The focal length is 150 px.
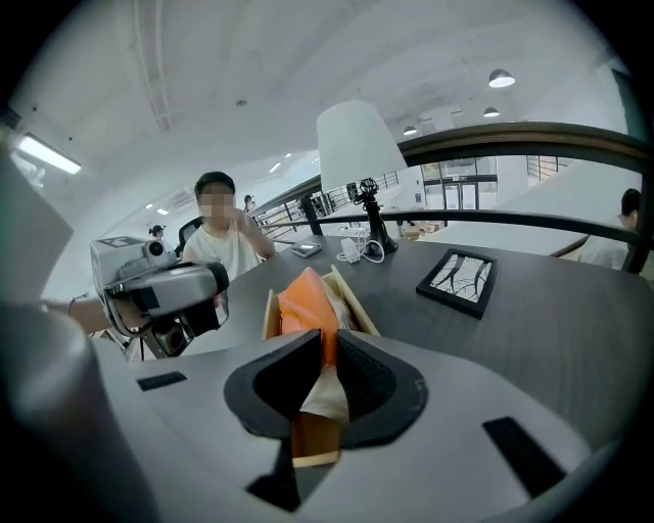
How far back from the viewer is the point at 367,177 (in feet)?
0.87

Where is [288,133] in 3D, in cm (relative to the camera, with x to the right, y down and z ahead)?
(-97.0, -303.7, 309.6)

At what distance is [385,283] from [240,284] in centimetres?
50.0

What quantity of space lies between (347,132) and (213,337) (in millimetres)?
540

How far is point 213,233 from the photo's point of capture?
69.9 centimetres

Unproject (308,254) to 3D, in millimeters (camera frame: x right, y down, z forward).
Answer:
(-73, -12, 545)

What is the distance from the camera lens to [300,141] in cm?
342.8

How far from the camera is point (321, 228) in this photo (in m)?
0.98

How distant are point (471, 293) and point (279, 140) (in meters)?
4.36

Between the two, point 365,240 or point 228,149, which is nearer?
point 365,240

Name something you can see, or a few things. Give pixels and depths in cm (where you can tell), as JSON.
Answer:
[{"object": "wooden box", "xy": [352, 299], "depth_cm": 16.9}, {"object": "orange packet", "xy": [304, 303]}]

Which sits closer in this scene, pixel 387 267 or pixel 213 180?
pixel 387 267

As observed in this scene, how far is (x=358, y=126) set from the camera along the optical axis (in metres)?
0.24

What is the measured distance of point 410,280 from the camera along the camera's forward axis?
0.27m

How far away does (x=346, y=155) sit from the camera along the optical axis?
270 millimetres

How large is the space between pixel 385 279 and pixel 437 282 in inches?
3.95

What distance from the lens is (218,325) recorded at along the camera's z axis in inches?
5.76

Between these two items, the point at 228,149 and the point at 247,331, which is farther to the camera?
the point at 228,149
